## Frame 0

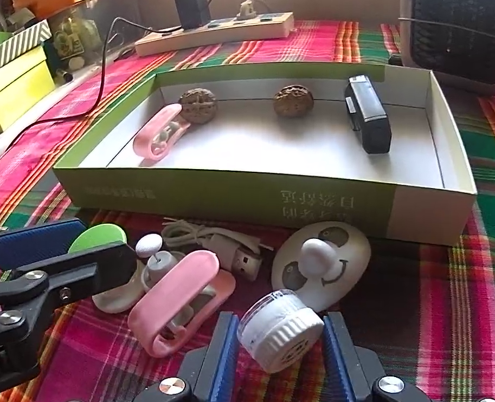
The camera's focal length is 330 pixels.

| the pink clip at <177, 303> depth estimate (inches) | 4.8 |
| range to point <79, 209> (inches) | 8.6 |
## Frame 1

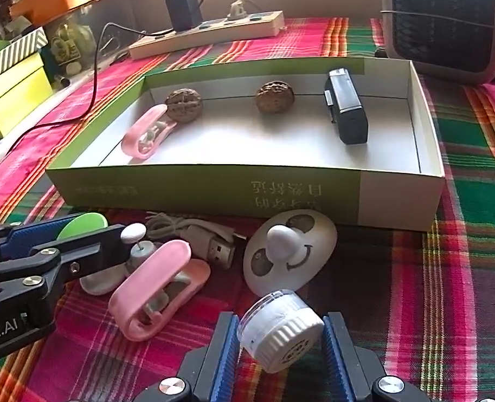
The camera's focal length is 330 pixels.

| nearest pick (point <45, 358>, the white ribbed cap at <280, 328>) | white ribbed cap at <280, 328> |
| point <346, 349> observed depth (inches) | 3.4 |
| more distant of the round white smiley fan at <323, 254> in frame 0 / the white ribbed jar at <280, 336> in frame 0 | round white smiley fan |
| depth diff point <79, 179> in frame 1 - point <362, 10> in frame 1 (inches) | -12.6 |
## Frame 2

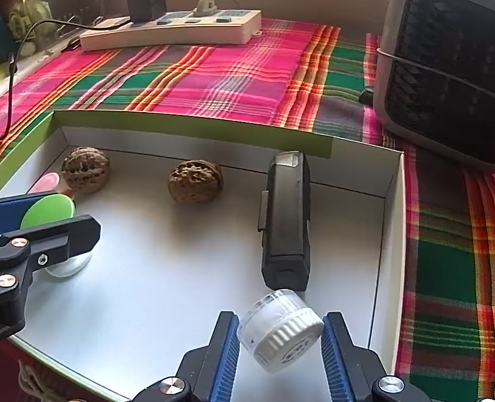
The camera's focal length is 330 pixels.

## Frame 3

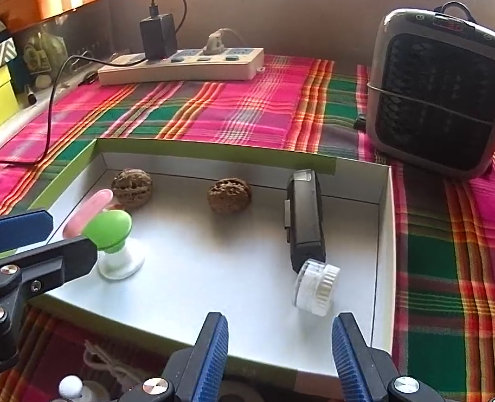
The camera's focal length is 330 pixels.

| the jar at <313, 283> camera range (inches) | 6.3 |
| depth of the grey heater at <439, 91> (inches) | 8.3 |
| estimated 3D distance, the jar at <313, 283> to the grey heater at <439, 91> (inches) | 6.9 |
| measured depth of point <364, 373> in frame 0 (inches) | 3.0 |
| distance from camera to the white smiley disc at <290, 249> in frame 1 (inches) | 5.1 |
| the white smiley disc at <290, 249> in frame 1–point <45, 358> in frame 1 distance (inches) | 5.5 |
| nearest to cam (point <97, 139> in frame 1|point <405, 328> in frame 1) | point <405, 328> in frame 1 |
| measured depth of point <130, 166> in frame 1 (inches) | 6.8 |
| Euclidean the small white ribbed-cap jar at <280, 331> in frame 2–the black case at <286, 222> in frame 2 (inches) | 2.1 |
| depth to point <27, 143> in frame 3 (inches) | 14.3 |
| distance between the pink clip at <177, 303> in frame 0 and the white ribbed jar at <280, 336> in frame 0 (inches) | 1.7 |
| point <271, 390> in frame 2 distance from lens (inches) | 4.6 |
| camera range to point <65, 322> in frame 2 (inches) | 5.5 |
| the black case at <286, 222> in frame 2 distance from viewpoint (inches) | 5.5 |
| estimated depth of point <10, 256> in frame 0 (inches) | 5.2 |
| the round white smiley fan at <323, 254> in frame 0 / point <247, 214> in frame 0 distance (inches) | 2.1 |
